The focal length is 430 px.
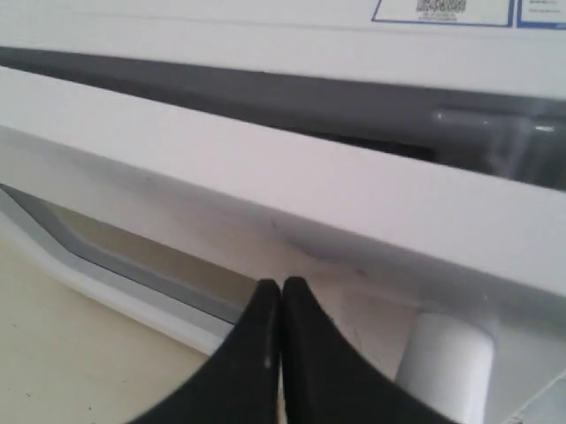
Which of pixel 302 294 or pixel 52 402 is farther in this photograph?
pixel 52 402

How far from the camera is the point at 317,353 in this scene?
7.9 centimetres

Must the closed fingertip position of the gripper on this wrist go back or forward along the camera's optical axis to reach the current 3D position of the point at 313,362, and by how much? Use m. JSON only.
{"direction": "back", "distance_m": 0.044}

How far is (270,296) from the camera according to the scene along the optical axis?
10.3 cm

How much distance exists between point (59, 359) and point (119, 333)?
0.05m

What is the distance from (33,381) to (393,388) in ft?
1.26

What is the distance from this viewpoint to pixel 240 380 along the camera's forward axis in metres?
0.07

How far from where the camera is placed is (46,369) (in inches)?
14.26

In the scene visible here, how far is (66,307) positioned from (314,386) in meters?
0.39

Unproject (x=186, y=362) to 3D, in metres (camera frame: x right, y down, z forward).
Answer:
(-0.076, 0.135, 0.350)

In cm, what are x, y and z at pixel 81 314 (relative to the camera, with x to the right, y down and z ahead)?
(-17.7, 10.7, 39.1)

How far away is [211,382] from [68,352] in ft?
1.18

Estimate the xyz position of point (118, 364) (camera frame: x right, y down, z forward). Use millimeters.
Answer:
(-132, 139, 357)

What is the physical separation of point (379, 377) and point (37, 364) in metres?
0.38

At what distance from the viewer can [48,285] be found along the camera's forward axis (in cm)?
41.4

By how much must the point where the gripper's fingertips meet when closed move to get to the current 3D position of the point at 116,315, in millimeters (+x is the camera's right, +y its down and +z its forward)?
(-144, 76, 265)

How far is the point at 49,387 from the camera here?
0.35 metres

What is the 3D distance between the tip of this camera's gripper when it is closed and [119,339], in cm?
29.9

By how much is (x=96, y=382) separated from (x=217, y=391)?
337 mm

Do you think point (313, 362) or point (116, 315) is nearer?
point (313, 362)

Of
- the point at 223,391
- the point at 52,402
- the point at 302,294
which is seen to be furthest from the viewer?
the point at 52,402

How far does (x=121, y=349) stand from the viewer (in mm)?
365

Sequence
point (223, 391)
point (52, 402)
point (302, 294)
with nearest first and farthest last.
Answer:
1. point (223, 391)
2. point (302, 294)
3. point (52, 402)

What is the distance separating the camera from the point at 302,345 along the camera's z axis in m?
0.08

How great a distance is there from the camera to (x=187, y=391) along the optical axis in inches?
2.65
